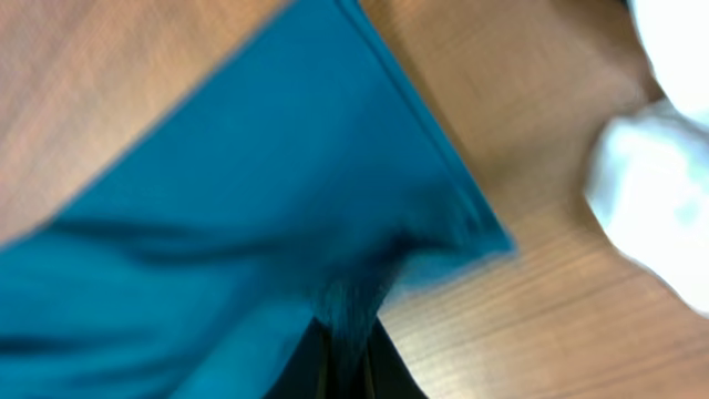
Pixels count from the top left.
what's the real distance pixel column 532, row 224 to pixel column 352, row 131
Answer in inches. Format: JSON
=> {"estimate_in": 4.1}
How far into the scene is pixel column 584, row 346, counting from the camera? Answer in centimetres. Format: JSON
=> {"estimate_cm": 18.0}
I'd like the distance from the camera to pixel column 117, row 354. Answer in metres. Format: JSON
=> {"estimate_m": 0.286}
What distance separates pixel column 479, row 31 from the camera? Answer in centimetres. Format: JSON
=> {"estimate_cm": 17.1}
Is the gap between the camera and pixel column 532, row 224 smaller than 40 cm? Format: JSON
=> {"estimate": true}
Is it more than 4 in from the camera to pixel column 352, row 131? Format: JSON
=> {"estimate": true}
